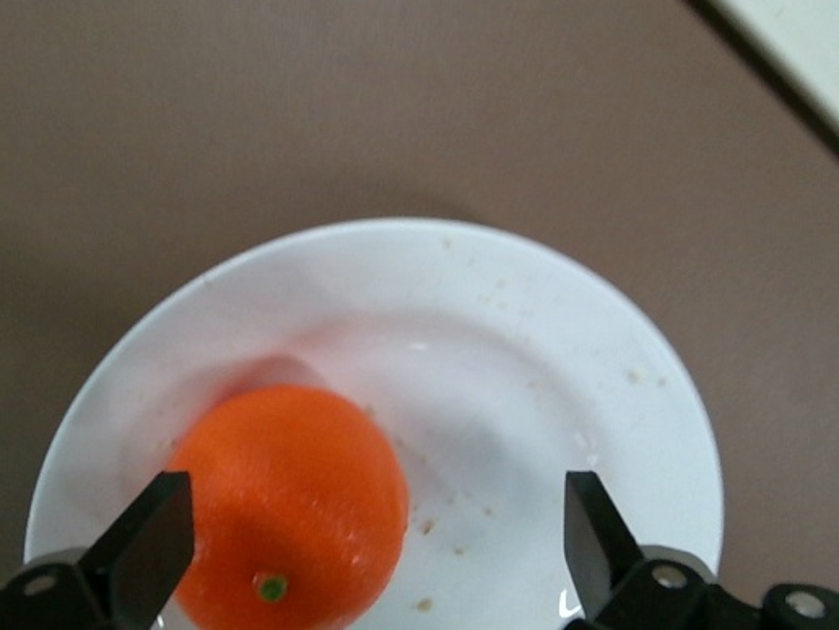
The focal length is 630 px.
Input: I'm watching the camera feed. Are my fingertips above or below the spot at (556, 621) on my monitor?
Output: above
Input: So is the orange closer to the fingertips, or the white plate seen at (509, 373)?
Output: the orange
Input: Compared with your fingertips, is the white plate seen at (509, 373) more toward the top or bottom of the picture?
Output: top
